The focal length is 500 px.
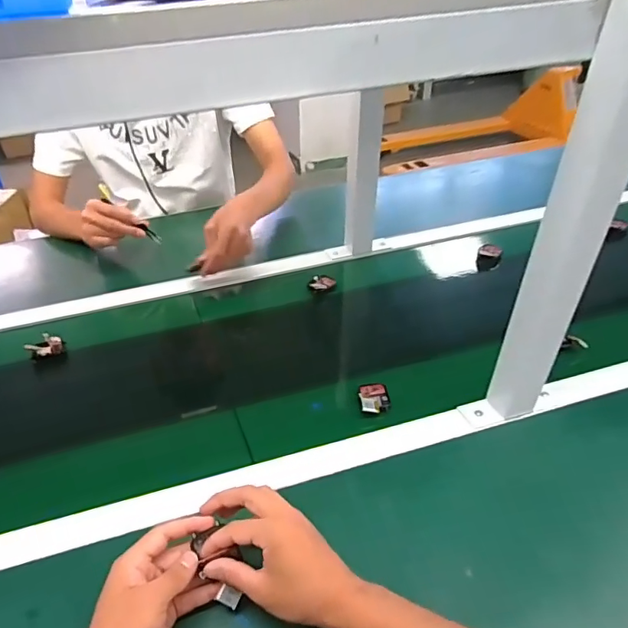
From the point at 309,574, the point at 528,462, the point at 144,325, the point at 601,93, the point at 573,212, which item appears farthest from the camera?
the point at 144,325

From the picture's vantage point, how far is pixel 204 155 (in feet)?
3.532

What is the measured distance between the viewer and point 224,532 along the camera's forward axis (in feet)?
1.282

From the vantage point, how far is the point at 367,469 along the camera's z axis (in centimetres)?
53.7

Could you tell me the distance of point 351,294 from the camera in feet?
3.294

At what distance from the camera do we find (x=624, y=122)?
41.8 cm

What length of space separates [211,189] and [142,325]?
33.6 centimetres

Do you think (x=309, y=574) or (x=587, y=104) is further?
(x=587, y=104)

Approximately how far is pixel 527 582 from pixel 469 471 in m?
0.117

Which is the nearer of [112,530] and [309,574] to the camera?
[309,574]

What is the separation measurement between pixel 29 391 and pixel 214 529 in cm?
46.9

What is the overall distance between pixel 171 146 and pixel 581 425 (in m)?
0.888

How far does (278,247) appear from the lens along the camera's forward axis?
3.455ft

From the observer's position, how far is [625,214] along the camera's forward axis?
197.7 cm

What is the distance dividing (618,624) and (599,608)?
0.017 meters

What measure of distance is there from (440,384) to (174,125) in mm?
717

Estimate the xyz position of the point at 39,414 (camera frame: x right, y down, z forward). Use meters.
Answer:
(-0.420, 0.154, 0.723)

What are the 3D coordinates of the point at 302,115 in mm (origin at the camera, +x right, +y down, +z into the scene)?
(-70, -999, 2745)

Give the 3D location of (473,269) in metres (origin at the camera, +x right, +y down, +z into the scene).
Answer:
(0.275, -0.071, 0.920)

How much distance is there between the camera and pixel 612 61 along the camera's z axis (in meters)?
0.413

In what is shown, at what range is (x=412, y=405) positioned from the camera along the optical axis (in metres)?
0.802

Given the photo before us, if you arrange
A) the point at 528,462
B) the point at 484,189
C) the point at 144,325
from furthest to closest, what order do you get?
the point at 484,189 > the point at 144,325 > the point at 528,462

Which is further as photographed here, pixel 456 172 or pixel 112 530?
pixel 456 172
